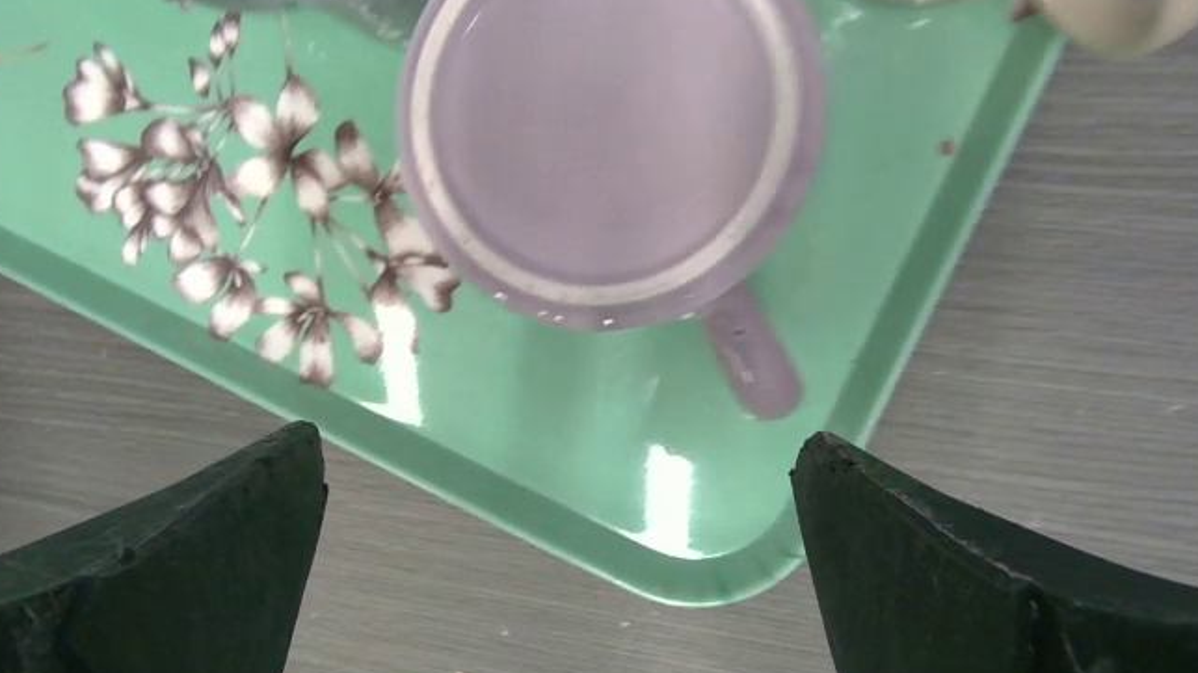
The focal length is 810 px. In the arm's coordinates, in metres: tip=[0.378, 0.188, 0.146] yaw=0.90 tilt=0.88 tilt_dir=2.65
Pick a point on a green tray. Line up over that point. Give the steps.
Green tray: pixel (579, 434)
Going straight down, the gripper lands at: (641, 397)
Error right in the picture: about -0.022 m
Error up in the picture: about -0.014 m
Picture right, in the arm's axes = (cos(yaw), sin(yaw)) = (cos(0.90), sin(0.90)) = (0.622, 0.783)
Picture up, in the arm's axes = (-sin(yaw), cos(yaw)) = (-0.783, 0.622)
Move = error right * picture right + error up * picture up = -0.022 * (0.622, 0.783) + (-0.014) * (-0.783, 0.622) = (-0.003, -0.026) m
New position = tip + move = (0.378, 0.188) + (-0.003, -0.026) = (0.375, 0.162) m
Distance to move = sqrt((-0.003)^2 + (-0.026)^2) = 0.026 m
Lined up already (within 0.02 m)? 0.026 >= 0.02, so no
